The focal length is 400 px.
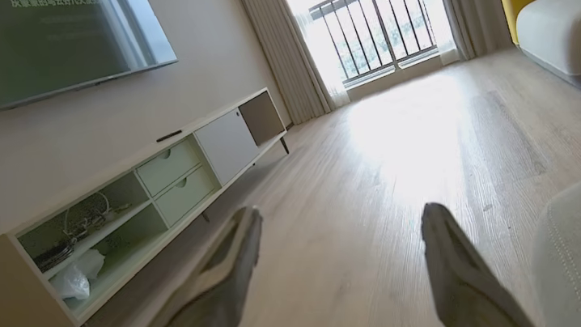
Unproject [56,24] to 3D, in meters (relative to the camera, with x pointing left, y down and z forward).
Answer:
(0.994, -0.593, 1.797)

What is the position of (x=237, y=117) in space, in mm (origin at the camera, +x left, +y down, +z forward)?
(297, -259, 2338)

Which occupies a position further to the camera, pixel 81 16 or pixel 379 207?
pixel 81 16

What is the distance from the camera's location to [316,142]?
9.235ft

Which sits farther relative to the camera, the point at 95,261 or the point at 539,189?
the point at 95,261

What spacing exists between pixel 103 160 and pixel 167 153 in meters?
0.33

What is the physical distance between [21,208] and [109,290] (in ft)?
1.59

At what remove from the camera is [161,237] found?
66.91 inches

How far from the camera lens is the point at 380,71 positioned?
363.5 cm

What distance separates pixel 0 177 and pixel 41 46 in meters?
0.55

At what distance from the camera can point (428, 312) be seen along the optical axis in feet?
2.89

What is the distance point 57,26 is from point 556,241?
200.6 cm

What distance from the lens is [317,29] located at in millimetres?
3661

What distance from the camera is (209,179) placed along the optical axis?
2.03 meters

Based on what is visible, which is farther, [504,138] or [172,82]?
[172,82]

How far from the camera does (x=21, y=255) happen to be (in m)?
1.23

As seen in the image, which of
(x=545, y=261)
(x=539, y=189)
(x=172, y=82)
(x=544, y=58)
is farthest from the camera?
(x=172, y=82)

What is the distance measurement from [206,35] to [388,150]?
1694mm

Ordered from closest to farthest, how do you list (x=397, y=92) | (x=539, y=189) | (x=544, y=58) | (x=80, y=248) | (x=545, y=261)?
1. (x=545, y=261)
2. (x=539, y=189)
3. (x=80, y=248)
4. (x=544, y=58)
5. (x=397, y=92)

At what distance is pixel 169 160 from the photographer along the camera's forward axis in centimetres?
182.9

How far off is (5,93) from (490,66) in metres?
2.70

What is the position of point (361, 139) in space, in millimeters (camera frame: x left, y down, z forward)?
(-433, -142, 2407)

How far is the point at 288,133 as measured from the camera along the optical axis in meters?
3.57
